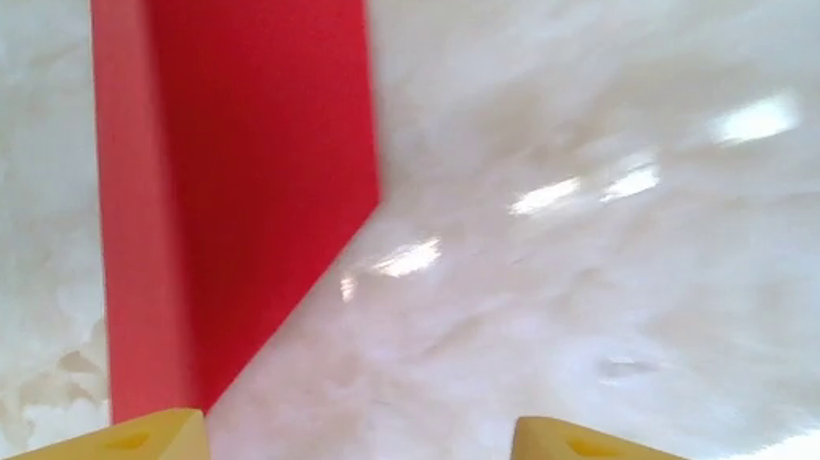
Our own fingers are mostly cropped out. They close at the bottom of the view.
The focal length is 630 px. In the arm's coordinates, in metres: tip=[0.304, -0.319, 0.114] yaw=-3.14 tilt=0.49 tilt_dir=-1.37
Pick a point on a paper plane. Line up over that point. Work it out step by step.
Paper plane: pixel (238, 144)
Going straight down, the gripper lands at: (396, 332)
Gap right in the picture ≈ -0.051 m
Gap up in the picture ≈ 0.060 m
Picture right, in the arm's axes = (cos(yaw), sin(yaw)) = (cos(-3.14), sin(-3.14)) = (-1.000, -0.002)
Picture up, in the arm's axes = (-sin(yaw), cos(yaw)) = (0.002, -1.000)
Move = gap right × picture right + gap up × picture up = -0.051 × (-1.000, -0.002) + 0.060 × (0.002, -1.000) = (0.051, -0.060) m
Target = tip + move = (0.304, -0.319) + (0.051, -0.060) = (0.355, -0.379) m
Length of the move = √(0.051² + (-0.060)²) = 0.079 m
Lined up before the move (within 0.02 m)? 0.079 ≥ 0.02, so no
